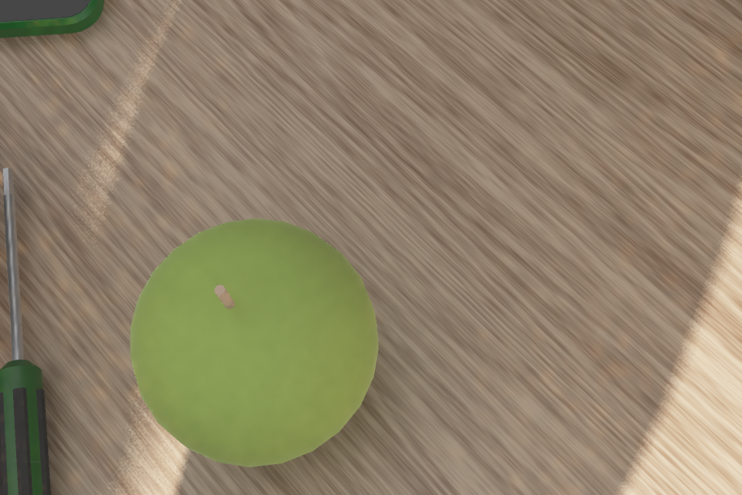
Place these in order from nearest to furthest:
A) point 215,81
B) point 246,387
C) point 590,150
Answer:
point 246,387
point 590,150
point 215,81

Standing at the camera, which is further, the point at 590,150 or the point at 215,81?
the point at 215,81

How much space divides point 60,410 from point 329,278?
105 millimetres

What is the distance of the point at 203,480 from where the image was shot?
0.286 meters

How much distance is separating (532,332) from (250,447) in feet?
0.309

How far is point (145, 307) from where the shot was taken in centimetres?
25.2

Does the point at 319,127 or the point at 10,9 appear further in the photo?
the point at 10,9

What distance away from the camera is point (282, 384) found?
0.782 feet

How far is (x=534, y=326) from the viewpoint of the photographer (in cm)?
29.4

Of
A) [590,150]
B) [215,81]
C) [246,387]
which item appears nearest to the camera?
[246,387]

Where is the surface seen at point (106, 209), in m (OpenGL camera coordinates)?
(-0.086, 0.013, -0.323)

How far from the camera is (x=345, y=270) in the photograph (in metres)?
0.258

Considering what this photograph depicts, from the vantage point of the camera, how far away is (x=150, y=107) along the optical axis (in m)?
0.337

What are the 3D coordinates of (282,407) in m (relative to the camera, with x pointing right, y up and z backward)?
(-0.021, -0.039, -0.240)

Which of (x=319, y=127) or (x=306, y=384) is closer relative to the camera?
(x=306, y=384)

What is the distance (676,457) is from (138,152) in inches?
7.63

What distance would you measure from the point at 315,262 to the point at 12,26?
0.551 feet

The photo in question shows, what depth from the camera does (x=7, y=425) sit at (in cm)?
28.4

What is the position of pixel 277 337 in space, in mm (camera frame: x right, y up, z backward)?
(-22, -22, -238)

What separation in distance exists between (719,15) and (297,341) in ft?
0.618

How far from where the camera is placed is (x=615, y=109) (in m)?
0.318

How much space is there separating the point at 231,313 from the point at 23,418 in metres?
0.087

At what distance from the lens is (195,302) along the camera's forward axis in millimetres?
242
